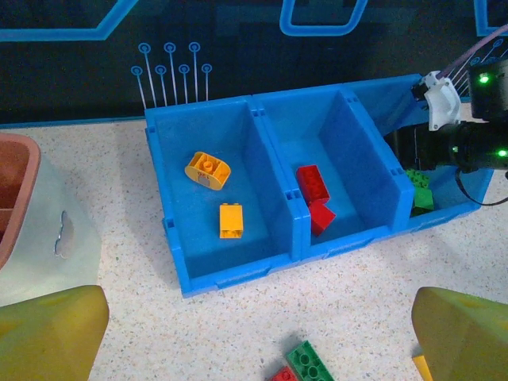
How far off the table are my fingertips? 0.336 meters
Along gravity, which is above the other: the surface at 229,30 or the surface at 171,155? the surface at 229,30
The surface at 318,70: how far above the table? 0.073 meters
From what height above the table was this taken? 0.433 meters
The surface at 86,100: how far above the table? 0.027 meters
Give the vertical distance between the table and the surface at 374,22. 0.163 meters
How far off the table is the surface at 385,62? 0.087 meters
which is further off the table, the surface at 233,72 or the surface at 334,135 the surface at 233,72
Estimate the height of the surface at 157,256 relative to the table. 0.000 meters
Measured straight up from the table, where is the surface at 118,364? 0.000 meters
